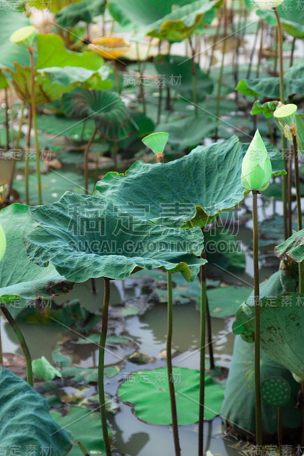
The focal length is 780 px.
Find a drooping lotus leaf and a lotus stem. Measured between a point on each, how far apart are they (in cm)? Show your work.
Drooping lotus leaf: at (185, 184), depth ~ 152.8 cm
Lotus stem: at (256, 322), depth ~ 140.0 cm
Offset across the image ~ 28.3 cm
Depth offset = 152.8 - 140.0 = 12.8 cm
Straight-line distance = sqrt(offset across the image**2 + depth offset**2) = sqrt(28.3**2 + 12.8**2) = 31.1 cm
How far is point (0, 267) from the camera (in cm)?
150.4
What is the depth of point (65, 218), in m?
1.34
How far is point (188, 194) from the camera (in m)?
1.52
